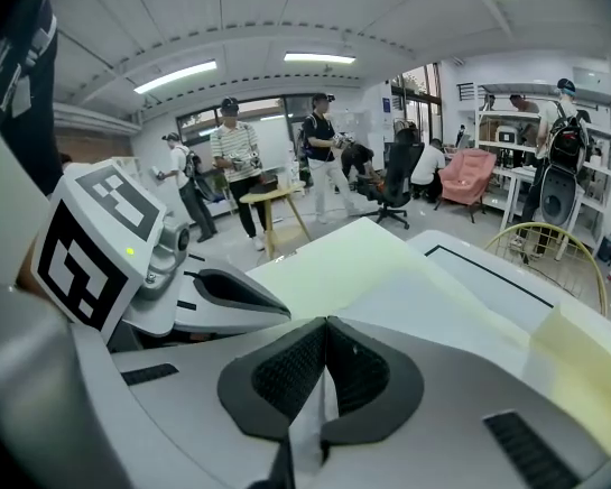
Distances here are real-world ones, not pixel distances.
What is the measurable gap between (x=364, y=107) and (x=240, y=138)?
153.13 inches

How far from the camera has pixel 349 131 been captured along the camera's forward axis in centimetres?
345.0

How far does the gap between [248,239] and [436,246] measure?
2392mm

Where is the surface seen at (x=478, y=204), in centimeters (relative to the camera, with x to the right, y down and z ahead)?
(249.9, -56.2, 167.7)

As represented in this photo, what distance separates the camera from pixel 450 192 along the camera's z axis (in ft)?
5.442

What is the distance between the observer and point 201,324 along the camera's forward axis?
98mm

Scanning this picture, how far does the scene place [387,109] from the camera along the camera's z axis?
11.830ft

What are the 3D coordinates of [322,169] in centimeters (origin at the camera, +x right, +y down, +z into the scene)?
(19.3, -91.2, 193.7)

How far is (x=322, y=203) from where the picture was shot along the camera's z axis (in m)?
2.207

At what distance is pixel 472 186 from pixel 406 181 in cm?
93.3

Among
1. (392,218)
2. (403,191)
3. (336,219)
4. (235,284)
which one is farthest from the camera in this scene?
(336,219)

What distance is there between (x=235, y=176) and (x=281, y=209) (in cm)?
149.0

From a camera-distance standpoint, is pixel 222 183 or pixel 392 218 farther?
pixel 222 183

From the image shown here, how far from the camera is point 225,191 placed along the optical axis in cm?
347.3

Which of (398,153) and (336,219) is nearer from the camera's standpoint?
(398,153)

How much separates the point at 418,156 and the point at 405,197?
45.3 centimetres

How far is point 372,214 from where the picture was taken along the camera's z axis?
2.059m

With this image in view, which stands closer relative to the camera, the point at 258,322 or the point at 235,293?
the point at 258,322

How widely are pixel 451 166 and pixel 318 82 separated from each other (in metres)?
3.519

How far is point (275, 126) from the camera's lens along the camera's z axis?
11.619 feet

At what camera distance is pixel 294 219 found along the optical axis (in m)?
2.633

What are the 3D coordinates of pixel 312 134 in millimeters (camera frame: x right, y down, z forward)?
(50, -1225, 1660)

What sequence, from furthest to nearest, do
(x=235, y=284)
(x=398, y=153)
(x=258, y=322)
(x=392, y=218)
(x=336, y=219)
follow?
1. (x=336, y=219)
2. (x=392, y=218)
3. (x=398, y=153)
4. (x=235, y=284)
5. (x=258, y=322)
